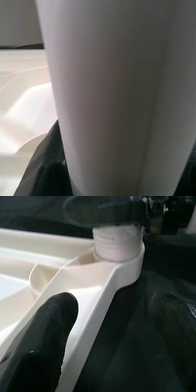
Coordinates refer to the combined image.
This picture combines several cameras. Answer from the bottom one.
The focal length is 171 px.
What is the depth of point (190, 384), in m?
0.06
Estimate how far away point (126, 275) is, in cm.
15.9
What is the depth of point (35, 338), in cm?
6.0
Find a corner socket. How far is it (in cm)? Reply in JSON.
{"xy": [117, 247], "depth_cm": 13.8}
